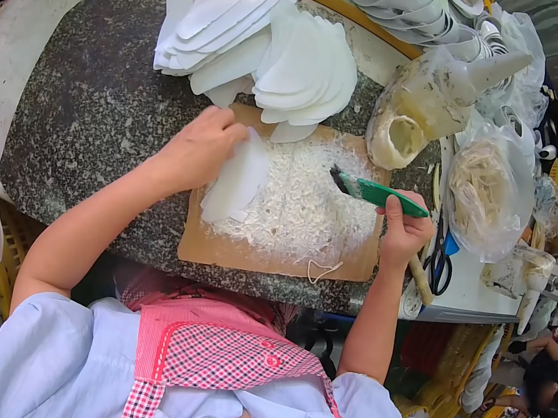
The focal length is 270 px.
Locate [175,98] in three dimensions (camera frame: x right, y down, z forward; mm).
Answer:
(-131, -143, 310)

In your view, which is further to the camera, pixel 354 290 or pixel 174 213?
pixel 354 290

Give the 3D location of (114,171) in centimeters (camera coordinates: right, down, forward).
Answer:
(-20.7, -4.7, 29.4)

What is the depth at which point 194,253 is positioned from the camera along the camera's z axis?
33.0 cm

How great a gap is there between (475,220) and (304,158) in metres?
0.369

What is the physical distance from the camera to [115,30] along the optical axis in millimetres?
265

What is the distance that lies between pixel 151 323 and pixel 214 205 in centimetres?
16.3

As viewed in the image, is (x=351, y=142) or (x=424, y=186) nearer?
(x=351, y=142)

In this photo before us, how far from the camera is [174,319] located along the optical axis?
0.825ft

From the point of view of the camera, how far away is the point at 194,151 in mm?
254

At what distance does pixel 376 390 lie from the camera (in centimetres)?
25.7

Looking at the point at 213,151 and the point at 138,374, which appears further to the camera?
the point at 213,151

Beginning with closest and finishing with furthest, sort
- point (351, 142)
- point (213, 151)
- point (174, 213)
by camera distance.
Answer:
point (213, 151) → point (174, 213) → point (351, 142)

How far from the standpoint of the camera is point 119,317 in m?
0.215

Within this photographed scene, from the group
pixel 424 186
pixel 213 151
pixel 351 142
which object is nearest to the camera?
pixel 213 151

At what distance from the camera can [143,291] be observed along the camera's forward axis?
379mm

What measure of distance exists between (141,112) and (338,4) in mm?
395

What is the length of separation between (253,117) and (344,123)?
5.54 inches

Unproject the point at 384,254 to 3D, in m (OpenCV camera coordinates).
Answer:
(0.126, 0.055, 0.302)

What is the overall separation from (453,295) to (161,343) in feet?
2.053

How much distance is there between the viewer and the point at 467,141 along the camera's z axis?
0.442 m

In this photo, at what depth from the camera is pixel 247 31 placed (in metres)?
0.270

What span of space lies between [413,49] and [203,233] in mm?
537
